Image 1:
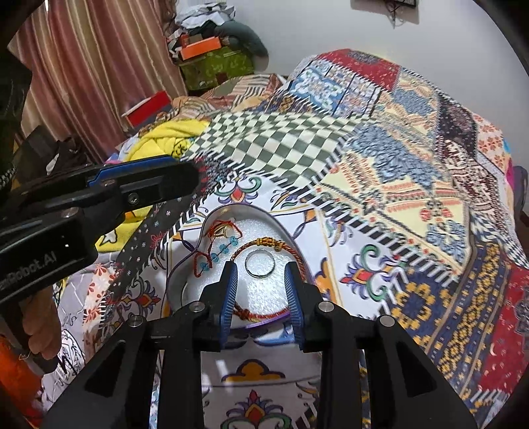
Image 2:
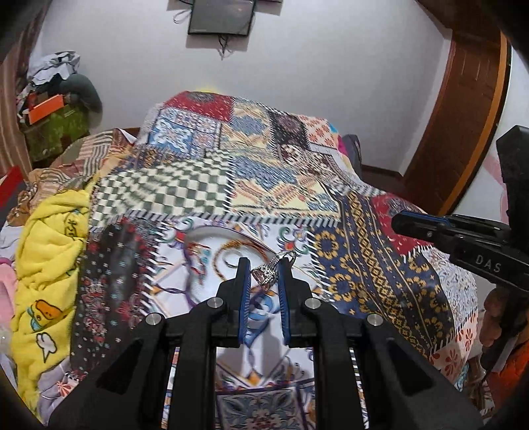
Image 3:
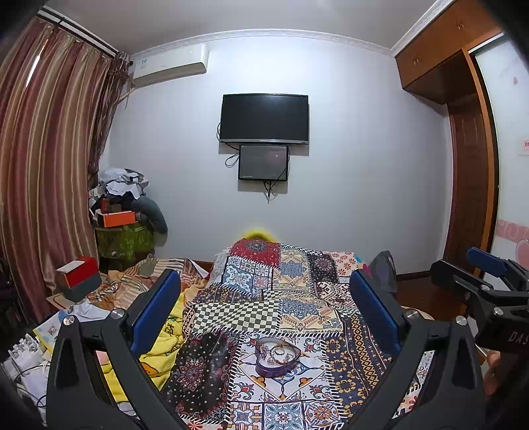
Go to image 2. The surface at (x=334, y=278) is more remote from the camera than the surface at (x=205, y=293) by sixty-nine millimetres.
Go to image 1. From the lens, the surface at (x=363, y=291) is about one hundred forty-two millimetres away.
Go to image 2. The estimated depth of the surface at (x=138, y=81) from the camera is one thousand ten millimetres.
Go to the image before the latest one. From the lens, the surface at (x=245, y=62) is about one thousand one hundred one millimetres away.
